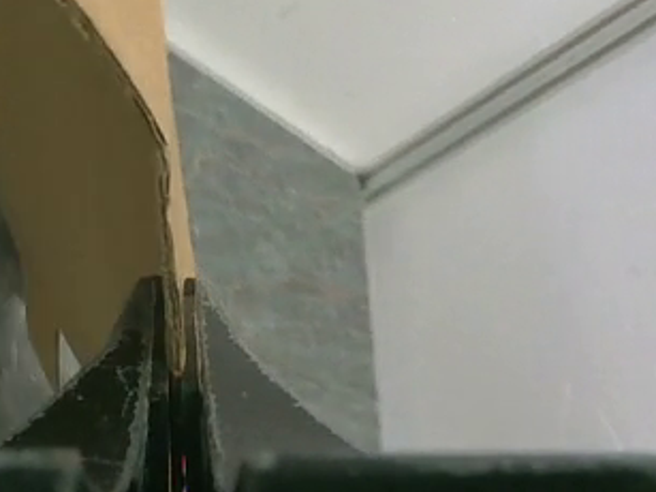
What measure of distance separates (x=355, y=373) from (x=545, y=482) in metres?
0.686

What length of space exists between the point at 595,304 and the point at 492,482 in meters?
0.669

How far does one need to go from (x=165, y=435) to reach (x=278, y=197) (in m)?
0.671

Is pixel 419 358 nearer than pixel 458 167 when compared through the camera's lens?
Yes

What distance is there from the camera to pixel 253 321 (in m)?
0.644

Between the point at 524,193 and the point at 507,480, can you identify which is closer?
the point at 507,480

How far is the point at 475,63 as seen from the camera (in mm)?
812

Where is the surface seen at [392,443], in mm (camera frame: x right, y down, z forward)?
(49, 160, 710)

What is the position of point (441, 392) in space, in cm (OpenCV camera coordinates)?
(9.2, 12.2, 73.7)

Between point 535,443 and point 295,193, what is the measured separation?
28.7 cm

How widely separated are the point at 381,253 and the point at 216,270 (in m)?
0.241

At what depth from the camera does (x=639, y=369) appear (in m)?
0.628

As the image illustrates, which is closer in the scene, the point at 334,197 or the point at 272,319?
the point at 272,319

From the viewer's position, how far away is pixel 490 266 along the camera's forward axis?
76.4cm

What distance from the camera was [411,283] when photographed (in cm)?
81.8

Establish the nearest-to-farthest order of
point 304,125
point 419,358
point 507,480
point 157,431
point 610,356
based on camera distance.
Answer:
point 507,480, point 157,431, point 610,356, point 419,358, point 304,125

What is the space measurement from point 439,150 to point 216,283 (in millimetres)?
326

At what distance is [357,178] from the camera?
0.868 m

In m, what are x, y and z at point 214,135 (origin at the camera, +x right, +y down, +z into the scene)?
(-0.099, -0.096, 0.719)

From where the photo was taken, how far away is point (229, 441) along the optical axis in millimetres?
80

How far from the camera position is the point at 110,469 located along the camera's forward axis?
0.071m

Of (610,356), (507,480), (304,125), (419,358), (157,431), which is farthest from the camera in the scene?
(304,125)

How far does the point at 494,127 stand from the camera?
836 millimetres
